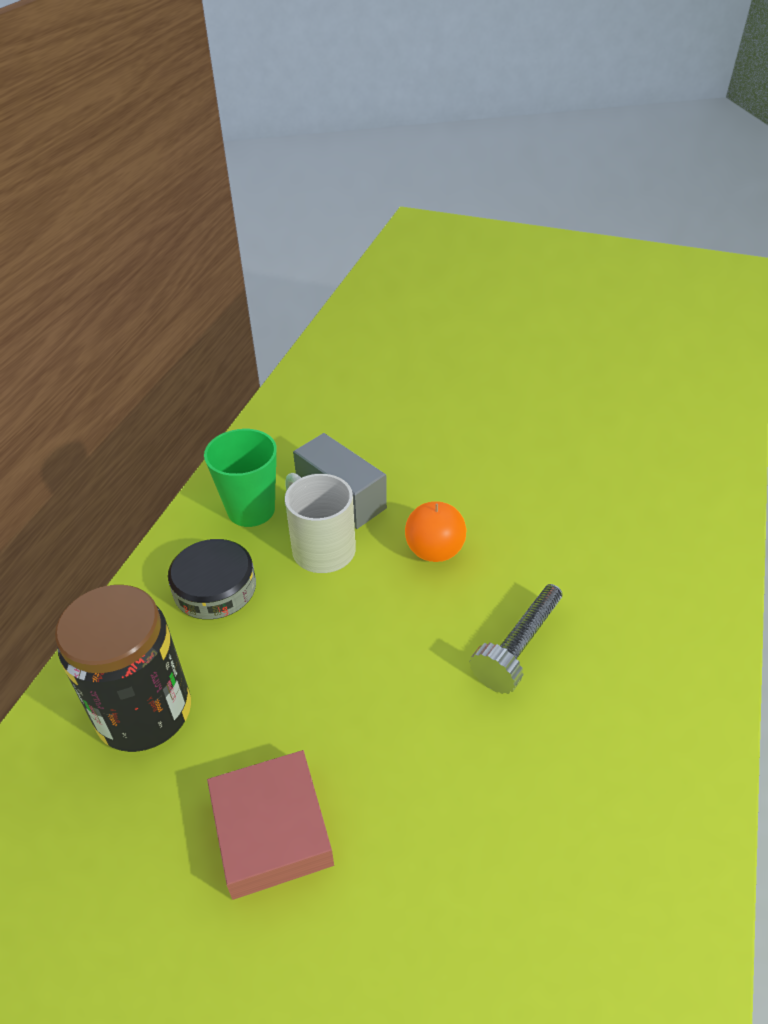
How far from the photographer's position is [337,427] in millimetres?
1019

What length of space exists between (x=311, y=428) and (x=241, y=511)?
7.44 inches

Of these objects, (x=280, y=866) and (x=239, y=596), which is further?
(x=239, y=596)

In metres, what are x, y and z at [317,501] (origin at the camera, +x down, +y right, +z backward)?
(-0.011, -0.071, -0.863)

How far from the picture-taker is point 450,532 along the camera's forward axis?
81.8 centimetres

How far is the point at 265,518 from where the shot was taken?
0.90 m

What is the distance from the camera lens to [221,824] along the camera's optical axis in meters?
0.62

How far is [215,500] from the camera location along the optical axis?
92.8 cm

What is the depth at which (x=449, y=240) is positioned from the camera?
4.508 ft

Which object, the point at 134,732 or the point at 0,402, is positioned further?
the point at 0,402

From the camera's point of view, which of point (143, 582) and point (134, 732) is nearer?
point (134, 732)

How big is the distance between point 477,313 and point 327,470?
0.46 meters

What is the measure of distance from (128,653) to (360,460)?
362mm

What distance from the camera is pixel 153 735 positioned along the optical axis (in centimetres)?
68.9

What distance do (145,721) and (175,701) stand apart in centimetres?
3.0

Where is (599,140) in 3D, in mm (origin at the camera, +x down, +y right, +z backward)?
(-1780, 1033, -3858)

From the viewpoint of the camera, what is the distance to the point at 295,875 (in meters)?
0.62
